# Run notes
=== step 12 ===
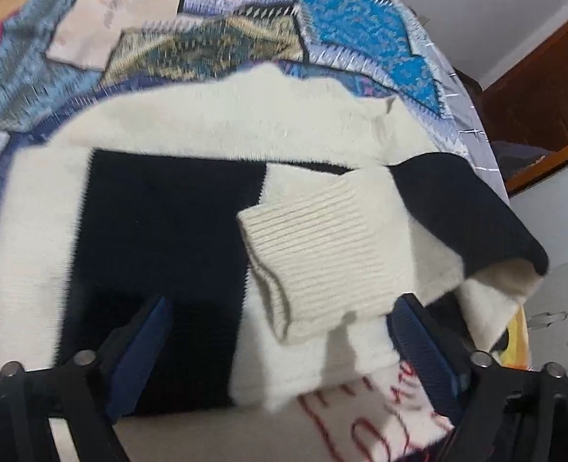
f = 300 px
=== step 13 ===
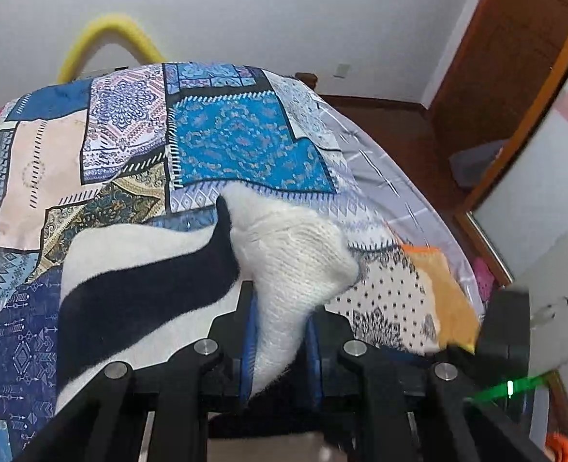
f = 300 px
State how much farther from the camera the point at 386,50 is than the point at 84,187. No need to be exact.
1.15 metres
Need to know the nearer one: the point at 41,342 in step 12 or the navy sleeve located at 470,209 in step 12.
the point at 41,342 in step 12
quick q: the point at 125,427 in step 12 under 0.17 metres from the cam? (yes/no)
yes
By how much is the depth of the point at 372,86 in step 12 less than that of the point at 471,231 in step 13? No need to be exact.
0.94 metres
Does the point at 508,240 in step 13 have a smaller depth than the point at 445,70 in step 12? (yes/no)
no
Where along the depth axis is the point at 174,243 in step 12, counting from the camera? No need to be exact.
0.15 metres
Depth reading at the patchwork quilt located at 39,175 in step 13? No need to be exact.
0.39 metres
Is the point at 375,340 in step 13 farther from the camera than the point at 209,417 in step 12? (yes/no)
yes
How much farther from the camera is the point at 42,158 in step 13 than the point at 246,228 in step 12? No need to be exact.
0.24 metres
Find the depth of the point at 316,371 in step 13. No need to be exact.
0.07 metres
